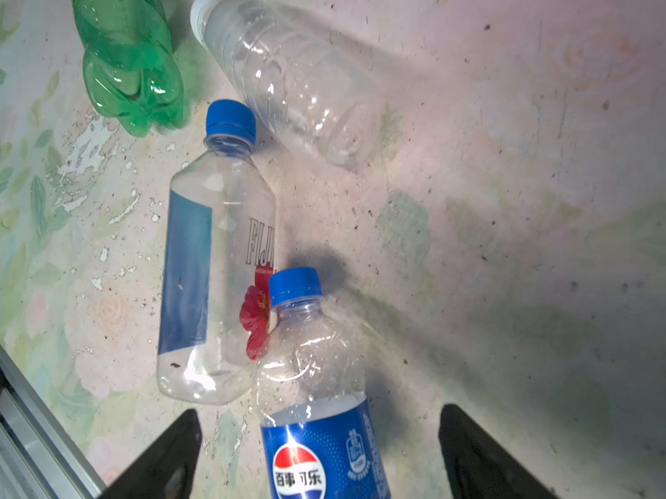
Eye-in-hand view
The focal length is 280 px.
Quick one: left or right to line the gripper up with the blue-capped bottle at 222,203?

Left.

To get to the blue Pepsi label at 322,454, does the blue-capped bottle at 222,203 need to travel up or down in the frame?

Down.

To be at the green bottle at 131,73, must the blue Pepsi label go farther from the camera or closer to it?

Farther.

